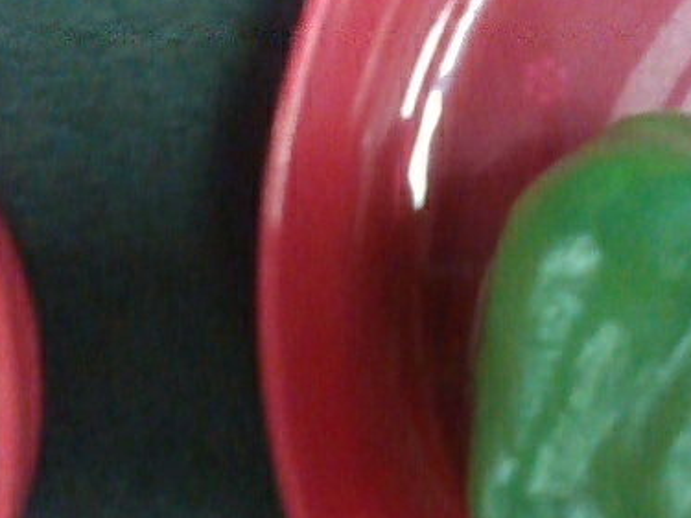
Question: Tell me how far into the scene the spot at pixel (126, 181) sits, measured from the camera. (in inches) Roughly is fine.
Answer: approx. 6 inches

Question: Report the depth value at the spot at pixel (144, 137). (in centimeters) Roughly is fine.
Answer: approx. 14 centimeters

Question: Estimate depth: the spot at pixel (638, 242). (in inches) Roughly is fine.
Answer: approx. 4 inches

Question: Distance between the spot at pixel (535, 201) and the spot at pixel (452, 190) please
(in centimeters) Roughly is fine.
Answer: approx. 3 centimeters

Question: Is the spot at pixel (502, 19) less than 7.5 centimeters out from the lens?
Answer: no

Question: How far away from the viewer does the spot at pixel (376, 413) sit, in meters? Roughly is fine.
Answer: approx. 0.13 meters

